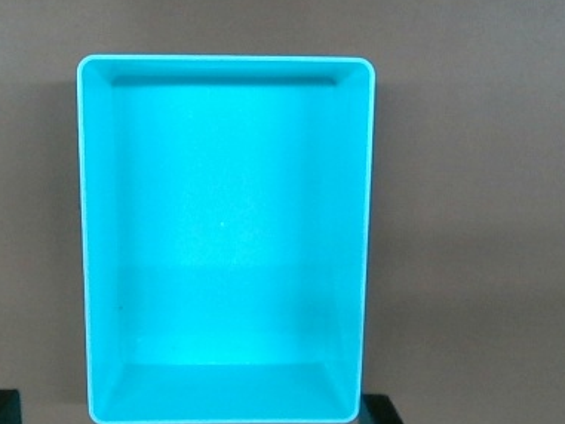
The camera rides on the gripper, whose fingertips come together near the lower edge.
> What is the forward (approach-axis) distance from the jaw tips to the bin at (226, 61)?
31.8 cm
> I need to line up with the bin. How far sideways?
right: 0.8 cm
> What vertical correction in the tool frame aligns the tool tip with the bin?
up: 13.3 cm
